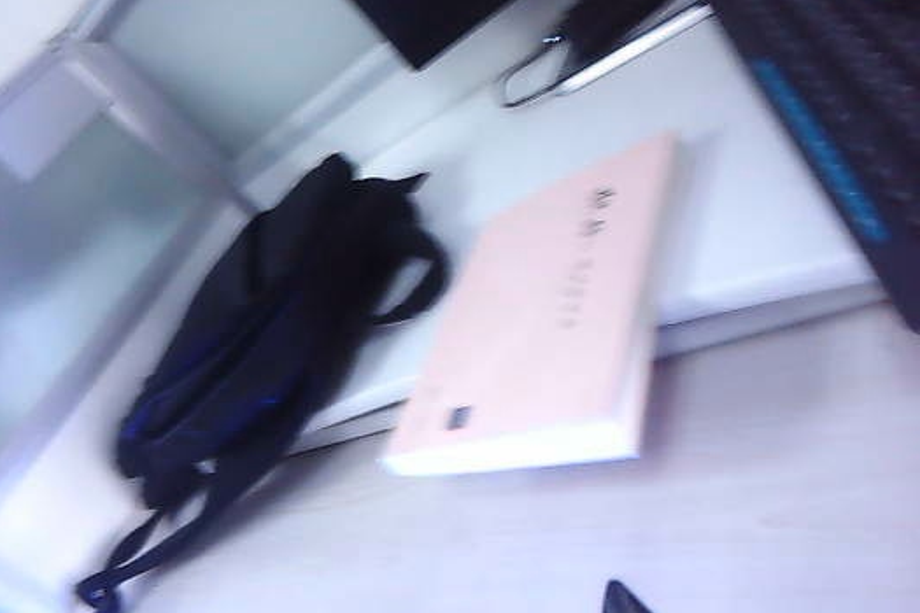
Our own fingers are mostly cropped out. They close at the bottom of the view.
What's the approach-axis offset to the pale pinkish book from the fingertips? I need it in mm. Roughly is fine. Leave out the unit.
273
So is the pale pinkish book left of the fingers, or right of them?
right
